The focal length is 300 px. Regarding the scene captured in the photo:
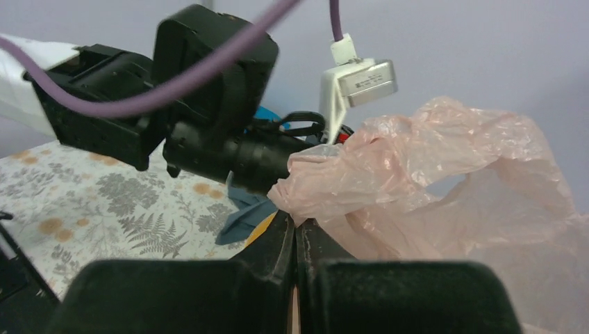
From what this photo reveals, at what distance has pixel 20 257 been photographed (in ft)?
1.773

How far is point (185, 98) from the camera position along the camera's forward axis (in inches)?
7.63

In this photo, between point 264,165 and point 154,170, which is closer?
point 264,165

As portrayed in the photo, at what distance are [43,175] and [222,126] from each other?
717 millimetres

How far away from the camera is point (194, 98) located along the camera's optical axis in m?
0.190

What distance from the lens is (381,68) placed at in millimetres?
210

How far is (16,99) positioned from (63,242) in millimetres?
485

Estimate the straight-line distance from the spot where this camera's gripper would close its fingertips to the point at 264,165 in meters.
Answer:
0.078

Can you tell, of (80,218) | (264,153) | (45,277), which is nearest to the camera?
(264,153)

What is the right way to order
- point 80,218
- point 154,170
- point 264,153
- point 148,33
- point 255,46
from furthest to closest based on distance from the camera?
point 148,33
point 154,170
point 80,218
point 264,153
point 255,46

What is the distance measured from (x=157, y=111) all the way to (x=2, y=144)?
2.598 feet

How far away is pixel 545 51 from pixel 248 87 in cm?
62.8

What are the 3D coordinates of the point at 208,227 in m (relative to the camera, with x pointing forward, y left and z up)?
(0.661, 0.197, -0.125)

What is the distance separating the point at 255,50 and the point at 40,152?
0.820 metres

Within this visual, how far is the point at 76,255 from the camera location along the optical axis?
56.0cm

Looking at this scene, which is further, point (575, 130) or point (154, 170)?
point (154, 170)

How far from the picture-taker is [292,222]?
11.3cm

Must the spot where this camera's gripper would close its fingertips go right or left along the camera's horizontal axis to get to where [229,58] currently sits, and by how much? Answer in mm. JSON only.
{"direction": "left", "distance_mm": 35}

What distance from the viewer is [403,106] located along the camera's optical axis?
0.746 metres

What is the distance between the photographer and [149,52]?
0.894 m

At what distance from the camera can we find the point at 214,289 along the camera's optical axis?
3.2cm

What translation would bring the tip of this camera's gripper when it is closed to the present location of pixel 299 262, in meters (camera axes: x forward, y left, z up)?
(-0.070, -0.001, -0.006)

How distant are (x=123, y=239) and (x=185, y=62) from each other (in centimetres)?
55.0

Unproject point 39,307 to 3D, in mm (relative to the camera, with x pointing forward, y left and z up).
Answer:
(486, 422, -224)

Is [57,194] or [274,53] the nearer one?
[274,53]

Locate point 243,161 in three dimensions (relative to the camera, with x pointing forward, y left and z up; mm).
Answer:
(217, 39, 6)

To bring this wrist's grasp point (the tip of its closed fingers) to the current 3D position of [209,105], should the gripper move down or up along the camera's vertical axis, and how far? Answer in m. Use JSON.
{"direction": "up", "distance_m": 0.059}
